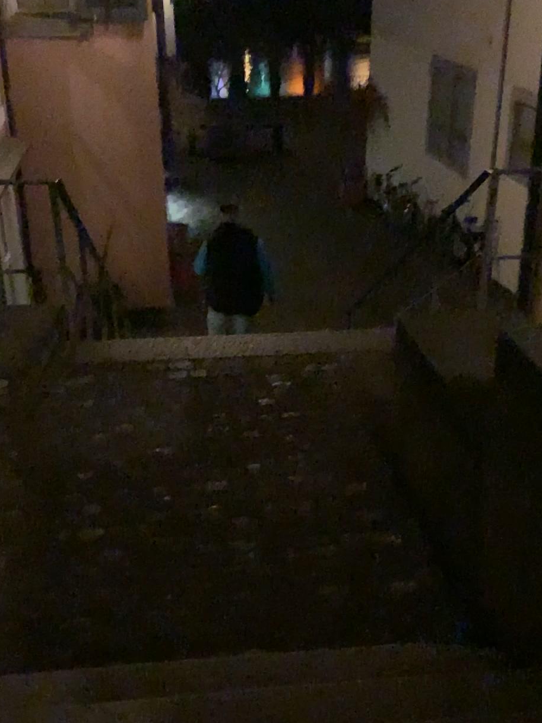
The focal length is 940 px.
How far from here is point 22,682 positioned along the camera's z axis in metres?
2.42

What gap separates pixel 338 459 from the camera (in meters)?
3.88

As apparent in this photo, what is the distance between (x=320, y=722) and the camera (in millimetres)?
2031

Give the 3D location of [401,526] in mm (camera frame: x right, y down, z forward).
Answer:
(478, 607, 3441)

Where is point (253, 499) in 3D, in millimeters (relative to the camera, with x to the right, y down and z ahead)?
(-67, 534, 3627)

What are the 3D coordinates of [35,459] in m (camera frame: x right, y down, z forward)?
(-0.99, 0.41, 3.96)

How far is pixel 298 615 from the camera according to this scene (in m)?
2.98

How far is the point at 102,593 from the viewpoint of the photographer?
313 centimetres

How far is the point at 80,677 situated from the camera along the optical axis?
245cm

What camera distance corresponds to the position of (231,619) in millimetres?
2982

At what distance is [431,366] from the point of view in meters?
3.26

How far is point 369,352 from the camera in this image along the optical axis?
4.97 meters
